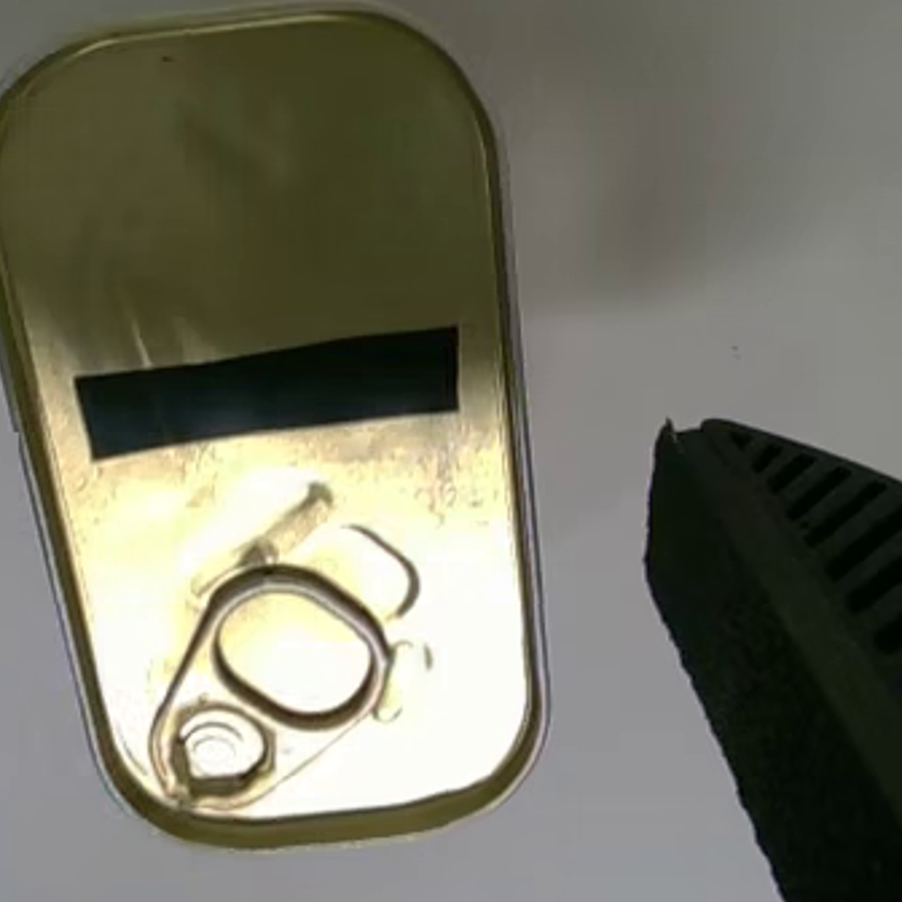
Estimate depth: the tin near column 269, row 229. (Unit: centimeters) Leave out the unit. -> 11.4
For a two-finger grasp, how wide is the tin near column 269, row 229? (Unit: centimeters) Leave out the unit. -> 5.8
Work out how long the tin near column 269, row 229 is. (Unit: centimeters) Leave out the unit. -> 10.0
